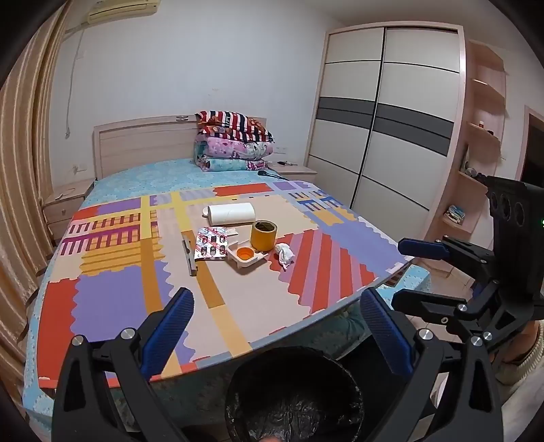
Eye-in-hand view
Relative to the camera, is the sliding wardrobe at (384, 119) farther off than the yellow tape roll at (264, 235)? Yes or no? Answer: Yes
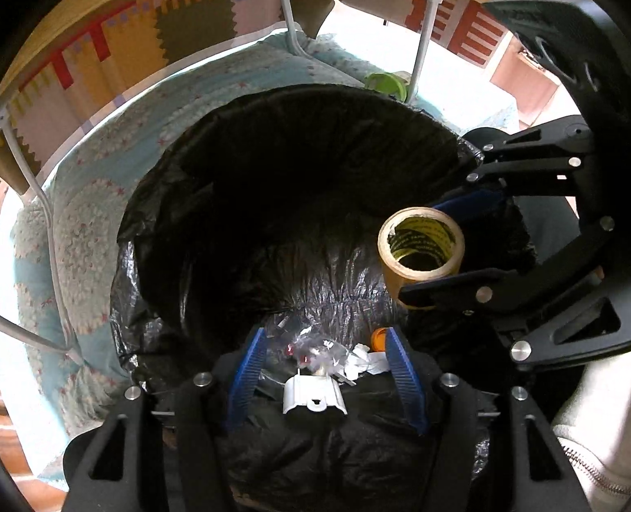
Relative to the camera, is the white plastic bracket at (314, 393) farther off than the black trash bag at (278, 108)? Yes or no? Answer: Yes
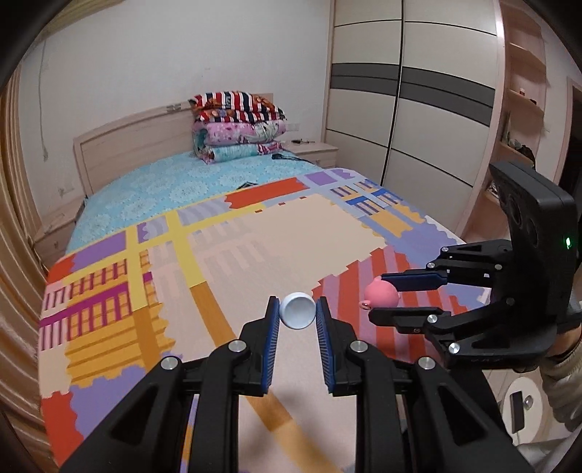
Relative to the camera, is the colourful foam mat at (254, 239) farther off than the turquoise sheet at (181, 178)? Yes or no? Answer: No
